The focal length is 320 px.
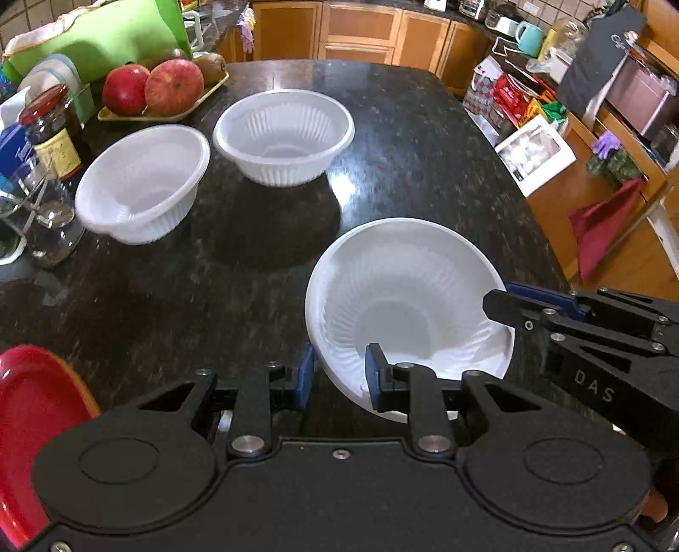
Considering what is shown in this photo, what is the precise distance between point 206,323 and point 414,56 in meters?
2.669

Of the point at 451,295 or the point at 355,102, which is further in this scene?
the point at 355,102

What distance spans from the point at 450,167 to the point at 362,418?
0.950 feet

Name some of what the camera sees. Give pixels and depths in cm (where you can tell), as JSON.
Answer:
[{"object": "white ribbed bowl", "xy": [403, 305], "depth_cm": 21.5}, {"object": "red plate", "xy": [29, 415]}]

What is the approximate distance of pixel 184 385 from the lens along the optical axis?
0.271 feet

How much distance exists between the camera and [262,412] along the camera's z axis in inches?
2.82

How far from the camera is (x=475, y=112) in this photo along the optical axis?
206.6 cm

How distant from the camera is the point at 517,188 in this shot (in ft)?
1.127

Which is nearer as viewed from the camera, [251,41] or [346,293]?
[346,293]

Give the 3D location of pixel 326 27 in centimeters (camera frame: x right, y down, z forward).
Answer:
(-12.0, -181.9, 177.9)

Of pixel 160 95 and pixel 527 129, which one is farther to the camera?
pixel 527 129

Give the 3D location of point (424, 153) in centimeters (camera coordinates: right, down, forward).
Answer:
(9.6, -14.6, 34.7)

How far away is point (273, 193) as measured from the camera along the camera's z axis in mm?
286

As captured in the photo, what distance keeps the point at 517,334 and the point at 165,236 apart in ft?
1.050

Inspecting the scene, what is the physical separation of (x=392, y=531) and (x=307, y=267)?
0.722 feet

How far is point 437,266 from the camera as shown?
20.5cm

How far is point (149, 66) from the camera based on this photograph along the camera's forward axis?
0.350 metres

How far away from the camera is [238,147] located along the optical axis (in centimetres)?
27.7
